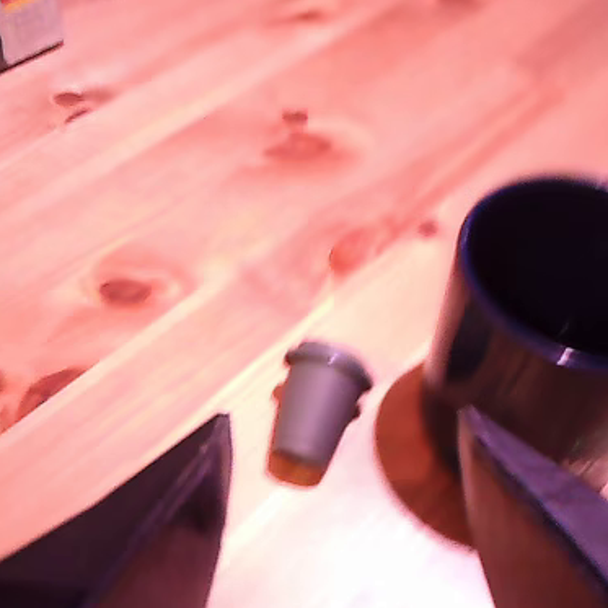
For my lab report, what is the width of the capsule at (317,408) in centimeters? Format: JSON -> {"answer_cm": 2.9}
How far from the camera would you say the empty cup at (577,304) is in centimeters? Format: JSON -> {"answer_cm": 28.8}
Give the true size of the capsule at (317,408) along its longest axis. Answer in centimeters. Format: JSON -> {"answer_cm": 5.3}
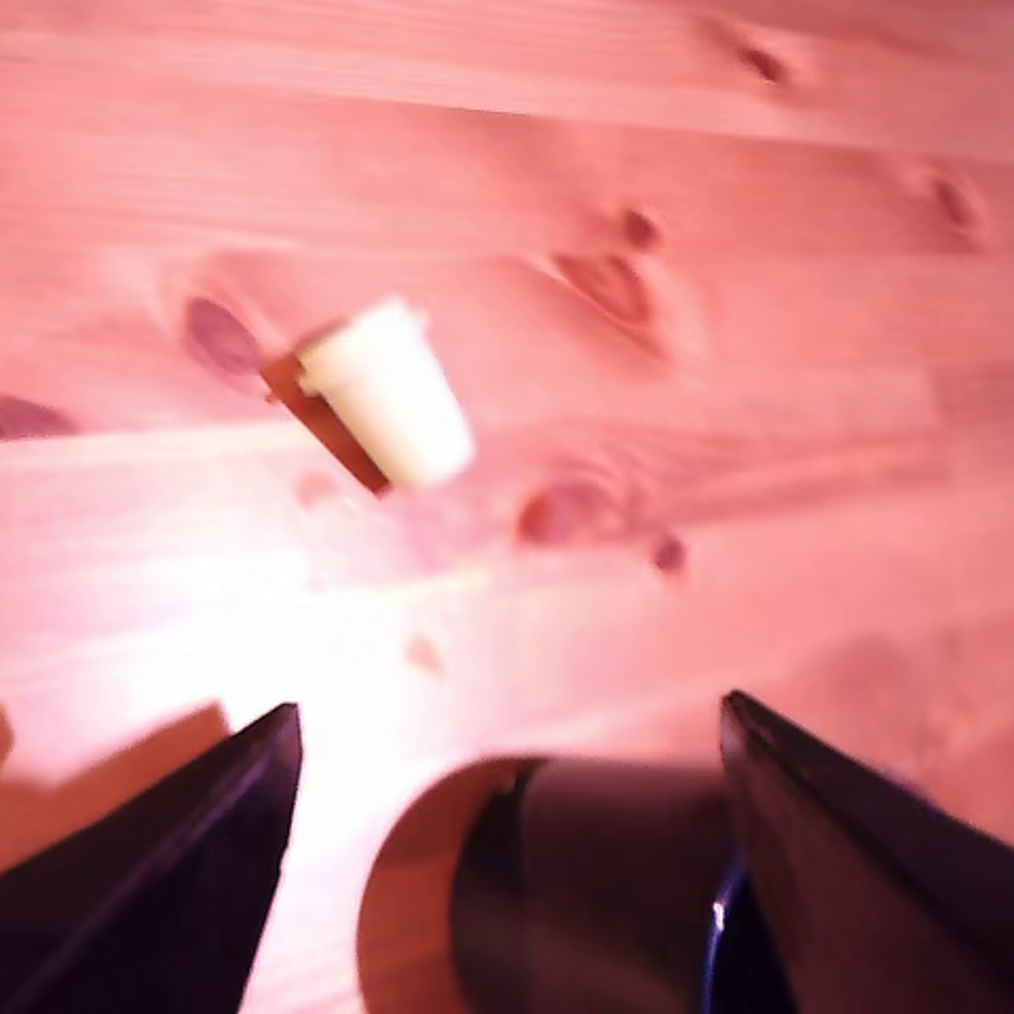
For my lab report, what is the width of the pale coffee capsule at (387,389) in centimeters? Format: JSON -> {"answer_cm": 2.9}
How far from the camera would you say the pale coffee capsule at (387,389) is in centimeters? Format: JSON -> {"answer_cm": 23.3}
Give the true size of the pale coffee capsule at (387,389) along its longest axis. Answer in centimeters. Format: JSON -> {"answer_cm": 4.5}
